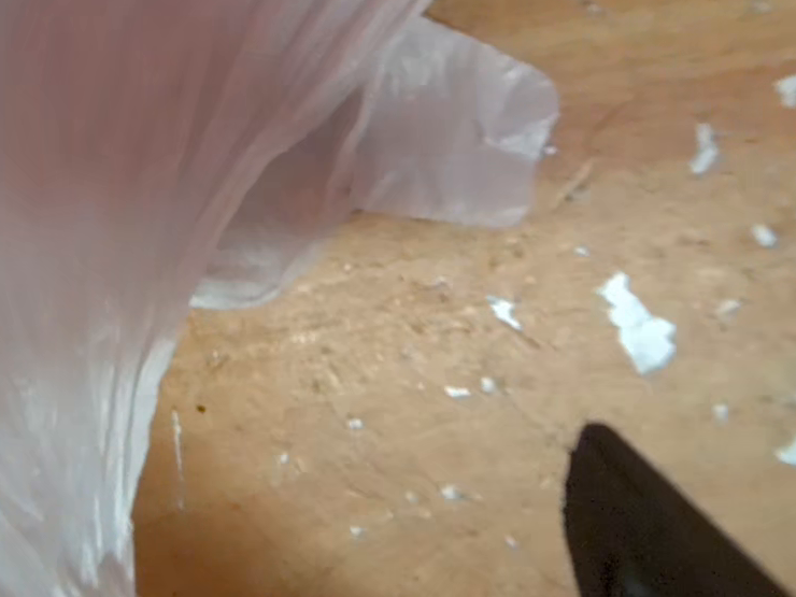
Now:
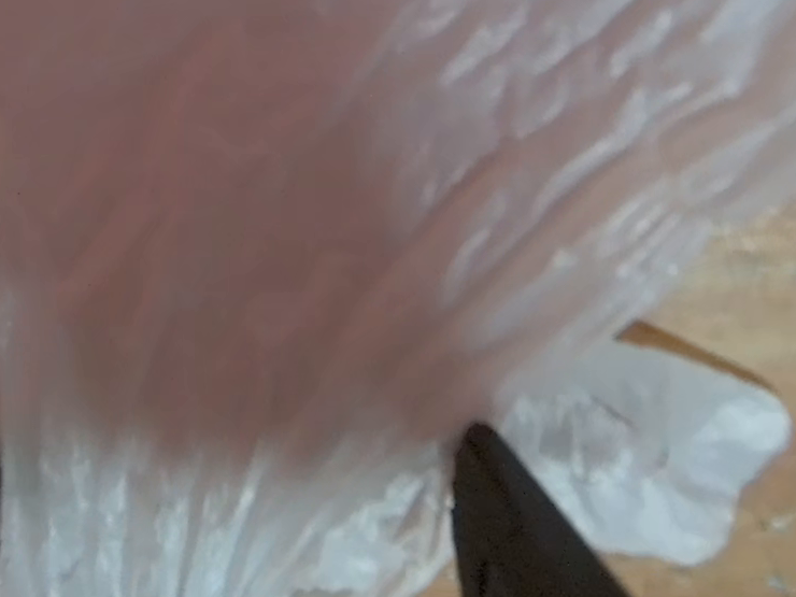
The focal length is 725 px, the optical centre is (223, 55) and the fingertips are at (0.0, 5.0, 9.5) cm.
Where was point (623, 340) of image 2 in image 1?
[444, 29]
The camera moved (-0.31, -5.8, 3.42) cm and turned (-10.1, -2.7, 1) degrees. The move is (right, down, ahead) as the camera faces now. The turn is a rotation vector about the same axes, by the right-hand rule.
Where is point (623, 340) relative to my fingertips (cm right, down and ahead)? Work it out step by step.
Same point in image 1: (444, 29)
Lens distortion: small
Corrected for the turn = (444, 29) rotated by (10.1, 2.7, -1) degrees = (486, -107)
Disparity in y = -107 - 340 = -447 px
Pixels from centre = -107 - 55 = -162 px
Depth = (focal length * move down - pixels from centre * move ahead) / disparity = (725 * (-5.8) - (-162) * 3.42) / (-447) = (-4205 - (-554.04)) / (-447) = -3650.96 / (-447) = 8.2 cm
Right of the camera: about 4.5 cm
Down from the camera: about 3.0 cm
Offset = (right, down, depth) - fingertips = (4.5, 3.0, 8.2) - (0.0, 5.0, 9.5) = (4.5, -2.0, -1.3) cm
Is that point where the fingertips would close? no
